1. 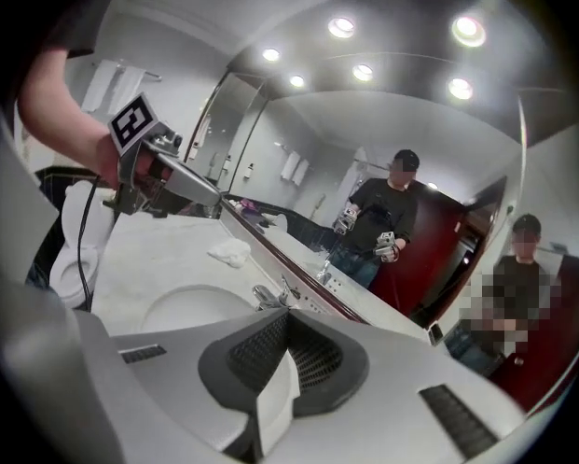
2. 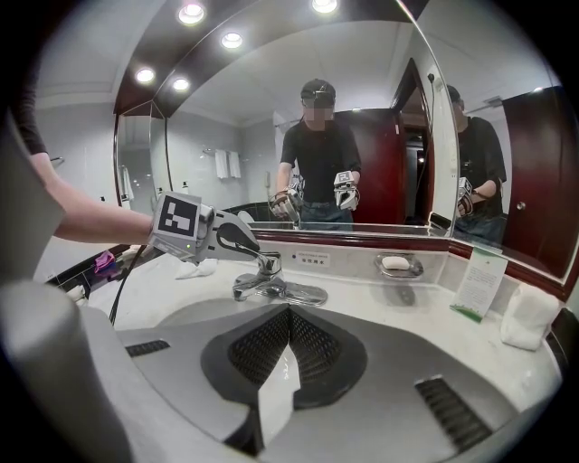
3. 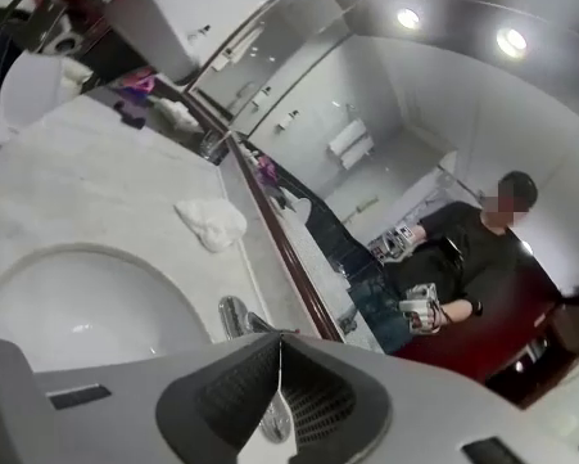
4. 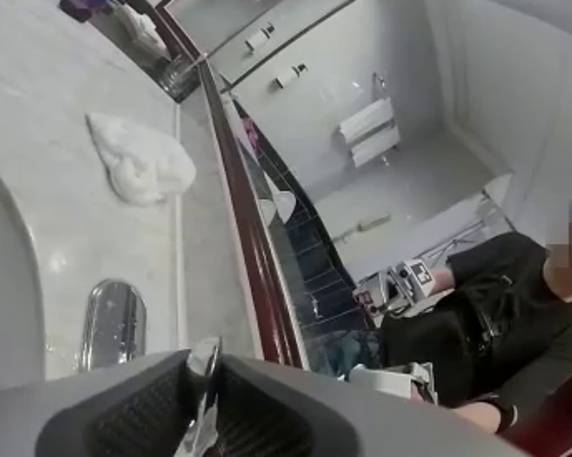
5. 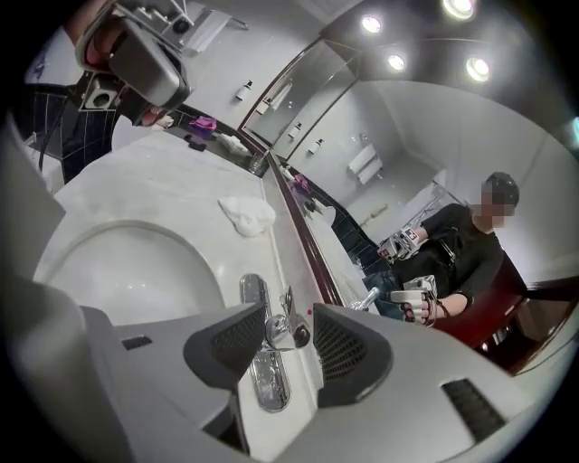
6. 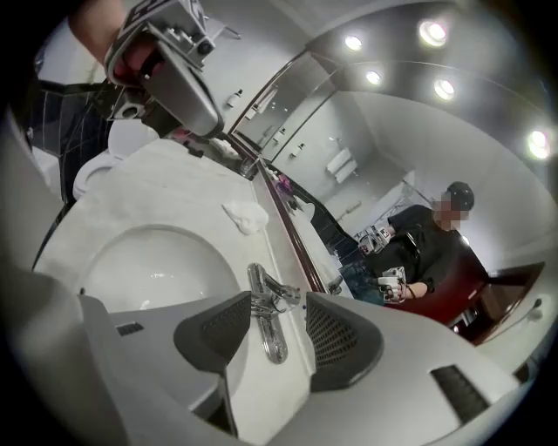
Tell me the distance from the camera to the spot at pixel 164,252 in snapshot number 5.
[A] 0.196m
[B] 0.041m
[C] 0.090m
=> [A] 0.196m
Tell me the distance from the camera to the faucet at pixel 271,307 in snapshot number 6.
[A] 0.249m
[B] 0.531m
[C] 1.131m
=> [A] 0.249m
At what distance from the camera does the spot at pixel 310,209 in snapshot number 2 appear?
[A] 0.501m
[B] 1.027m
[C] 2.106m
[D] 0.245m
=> [B] 1.027m
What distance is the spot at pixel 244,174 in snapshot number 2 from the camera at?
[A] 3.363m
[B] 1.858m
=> [B] 1.858m
